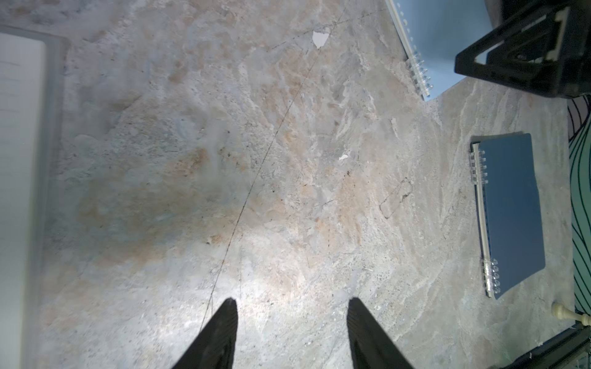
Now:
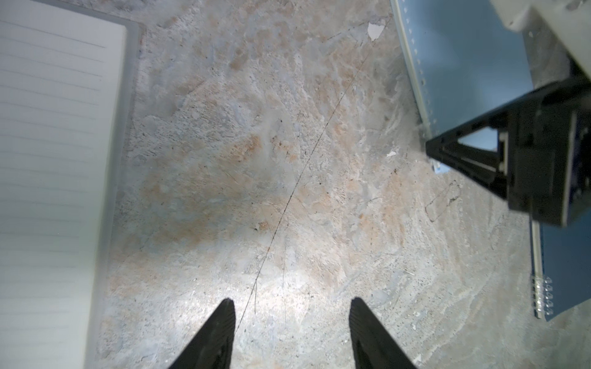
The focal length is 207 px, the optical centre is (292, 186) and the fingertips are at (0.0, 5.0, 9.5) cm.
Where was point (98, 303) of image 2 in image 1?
[30, 341]
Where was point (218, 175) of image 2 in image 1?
[162, 191]
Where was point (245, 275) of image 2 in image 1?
[199, 290]
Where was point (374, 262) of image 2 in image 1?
[332, 262]
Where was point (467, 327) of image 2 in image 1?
[426, 314]
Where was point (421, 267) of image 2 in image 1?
[379, 262]
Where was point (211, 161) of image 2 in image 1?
[155, 177]
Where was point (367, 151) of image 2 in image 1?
[319, 156]
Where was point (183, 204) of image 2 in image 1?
[125, 225]
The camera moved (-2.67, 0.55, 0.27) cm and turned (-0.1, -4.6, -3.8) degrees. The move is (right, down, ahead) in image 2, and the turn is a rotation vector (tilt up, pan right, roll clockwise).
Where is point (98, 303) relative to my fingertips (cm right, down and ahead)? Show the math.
Same point in image 1: (30, 341)
Lens distortion: small
Corrected for the turn = (30, 341) rotated by (0.1, 4.6, 3.8) degrees = (61, 311)
Disparity in x = 61 - 98 = -37 px
Pixels from centre = 61 - 292 = -231 px
Depth = (focal length × move right - pixels from centre × move ahead) / disparity = (207 × (-2.67) - (-231) × 0.27) / (-37) = (-552.69 - (-62.37)) / (-37) = -490.32 / (-37) = 13.3 cm
Right of the camera ≈ -12.5 cm
Down from the camera ≈ 7.0 cm
Offset = (right, down, depth) - fingertips = (-12.5, 7.0, 13.3) - (0.0, 5.0, 9.5) = (-12.5, 2.0, 3.8) cm
Between the fingers? no
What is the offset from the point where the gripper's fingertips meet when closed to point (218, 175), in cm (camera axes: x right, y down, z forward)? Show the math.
Same point in image 1: (162, 191)
Lens distortion: small
Corrected for the turn = (162, 191) rotated by (0.1, 4.6, 3.8) degrees = (184, 183)
Disparity in x = 184 - 218 = -34 px
Pixels from centre = 184 - 292 = -108 px
Depth = (focal length × move right - pixels from centre × move ahead) / disparity = (207 × (-2.67) - (-108) × 0.27) / (-34) = (-552.69 - (-29.16)) / (-34) = -523.53 / (-34) = 15.4 cm
Right of the camera = (x - centre x) × depth / focal length = (218 - 292) × 15.4 / 207 = -5.5 cm
Down from the camera = (y - centre y) × depth / focal length = (175 - 186) × 15.4 / 207 = -0.8 cm
Offset = (right, down, depth) - fingertips = (-5.5, -0.8, 15.4) - (0.0, 5.0, 9.5) = (-5.5, -5.8, 5.9) cm
Between the fingers? no
